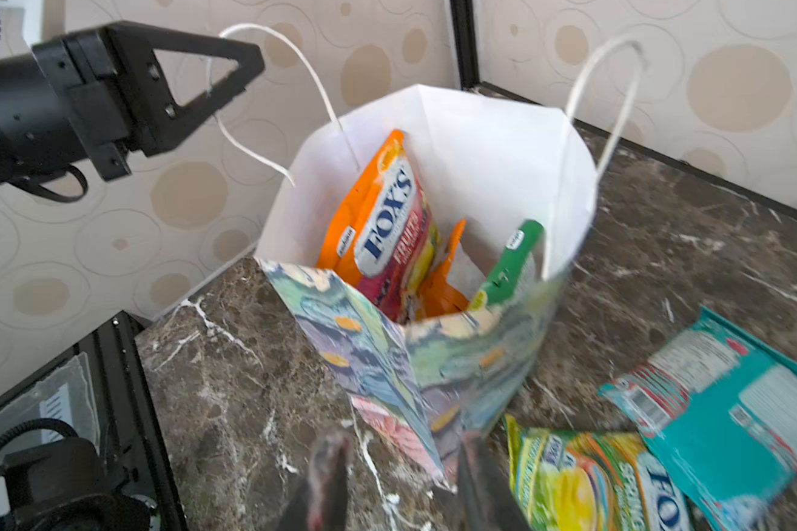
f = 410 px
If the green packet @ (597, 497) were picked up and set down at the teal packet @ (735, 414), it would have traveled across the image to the right.
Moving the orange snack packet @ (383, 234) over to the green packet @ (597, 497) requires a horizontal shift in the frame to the right.
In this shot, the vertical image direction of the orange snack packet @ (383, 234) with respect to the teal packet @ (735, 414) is up.
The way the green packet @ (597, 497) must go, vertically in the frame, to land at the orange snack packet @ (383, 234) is up.
